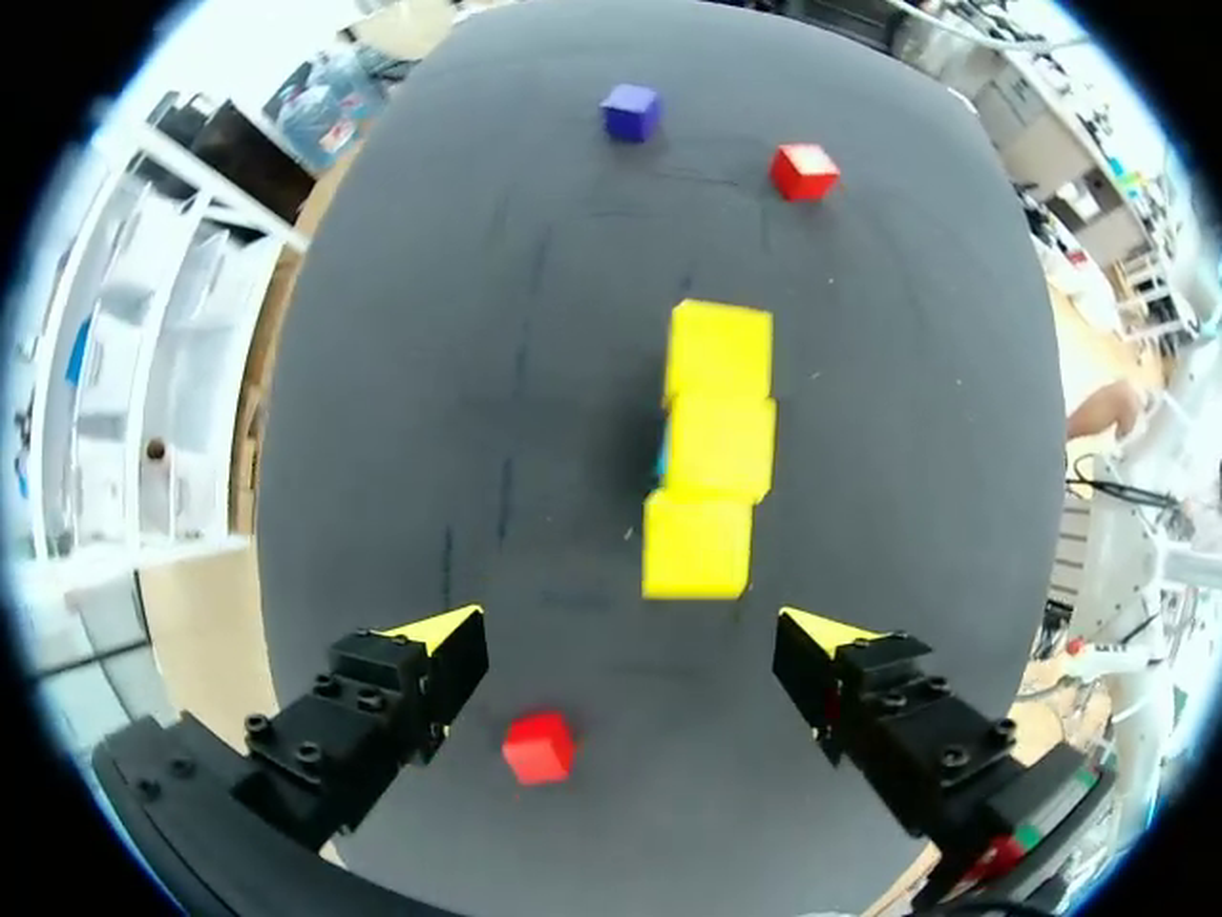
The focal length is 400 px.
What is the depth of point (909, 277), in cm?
20.7
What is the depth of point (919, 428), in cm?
20.4
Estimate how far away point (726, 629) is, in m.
0.20
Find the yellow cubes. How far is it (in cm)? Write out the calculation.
Position in the image: (718, 447)
Edges: (665, 448), (773, 464)
Span in the image = sqrt((773 - 665)^2 + (464 - 448)^2) = 109 px
Actual span ≈ 3.4 cm
Distance = focal length * actual span / span in the image = 400 * 3.4 / 109 = 12.5 cm
